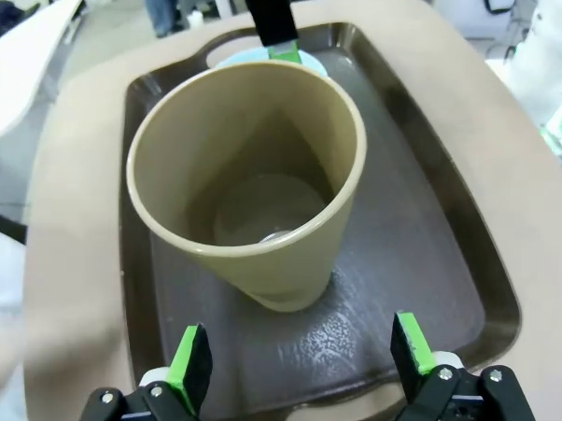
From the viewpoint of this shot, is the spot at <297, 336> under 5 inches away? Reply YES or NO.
NO
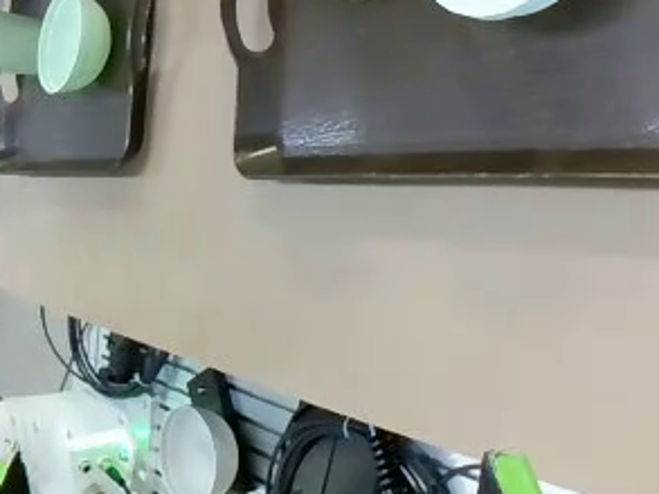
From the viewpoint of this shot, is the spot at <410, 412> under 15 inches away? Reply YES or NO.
NO
